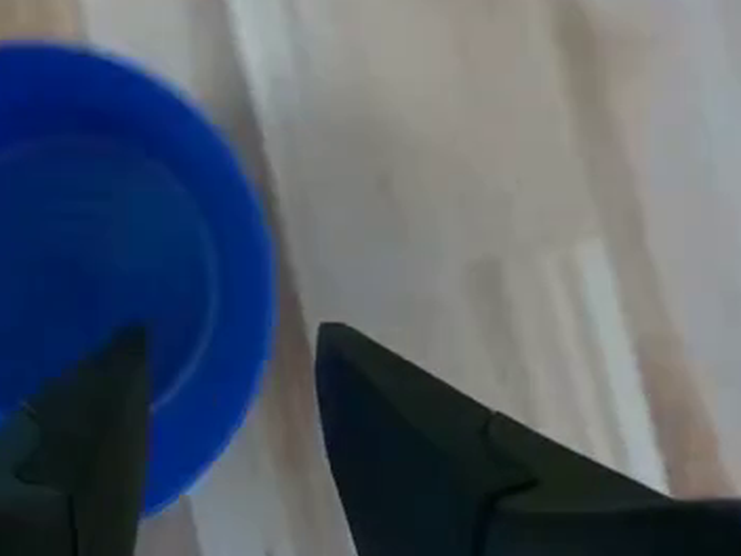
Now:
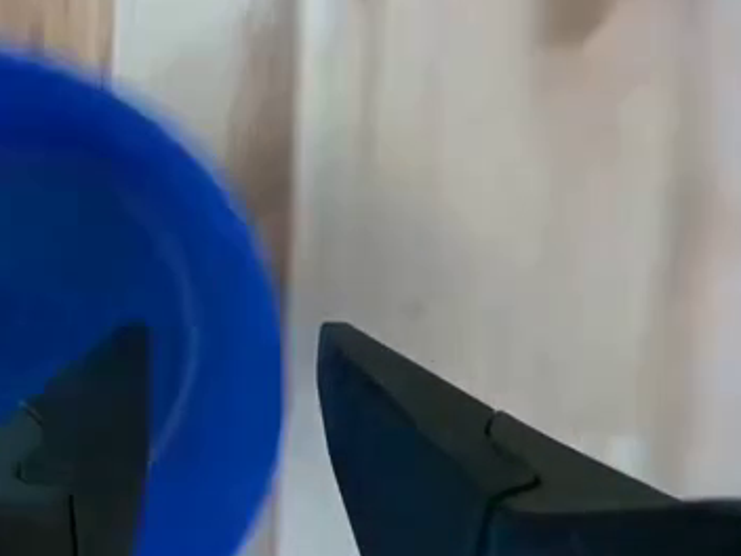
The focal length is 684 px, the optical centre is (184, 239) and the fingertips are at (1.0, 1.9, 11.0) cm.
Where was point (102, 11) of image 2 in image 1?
[75, 17]
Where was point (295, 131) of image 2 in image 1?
[245, 66]
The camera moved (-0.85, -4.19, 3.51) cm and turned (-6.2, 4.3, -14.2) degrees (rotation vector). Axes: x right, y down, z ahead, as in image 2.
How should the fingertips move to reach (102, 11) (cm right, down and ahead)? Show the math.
Match in image 1: (75, 17)
Lens distortion: small
With the camera's turn undone = (75, 17) rotated by (6.2, -4.3, 14.2) degrees = (87, -99)
Disparity in y = -99 - 11 = -110 px
Pixels from centre = -99 - 239 = -338 px
Depth = (focal length * move down - pixels from centre * move ahead) / disparity = (684 * (-4.19) - (-338) * 3.51) / (-110) = (-2865.96 - (-1186.38)) / (-110) = -1679.58 / (-110) = 15.3 cm
Right of the camera = (x - centre x) * depth / focal length = (102 - 184) * 15.3 / 684 = -1.8 cm
Down from the camera = (y - centre y) * depth / focal length = (11 - 239) * 15.3 / 684 = -5.1 cm
From the fingertips = (right, down, depth) - fingertips = (-1.8, -5.1, 15.3) - (1.0, 1.9, 11.0) = (-2.8, -7.0, 4.3) cm
Is that point where the fingertips would close? no
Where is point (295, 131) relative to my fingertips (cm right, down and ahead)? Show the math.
Match in image 1: (245, 66)
Lens distortion: small
With the camera's turn undone = (245, 66) rotated by (6.2, -4.3, 14.2) degrees = (246, 2)
Disparity in y = 2 - 131 = -129 px
Pixels from centre = 2 - 239 = -237 px
Depth = (focal length * move down - pixels from centre * move ahead) / disparity = (684 * (-4.19) - (-237) * 3.51) / (-129) = (-2865.96 - (-831.87)) / (-129) = -2034.09 / (-129) = 15.8 cm
Right of the camera = (x - centre x) * depth / focal length = (295 - 184) * 15.8 / 684 = 2.6 cm
Down from the camera = (y - centre y) * depth / focal length = (131 - 239) * 15.8 / 684 = -2.5 cm
From the fingertips = (right, down, depth) - fingertips = (2.6, -2.5, 15.8) - (1.0, 1.9, 11.0) = (1.6, -4.4, 4.8) cm
Is that point where the fingertips would close? no
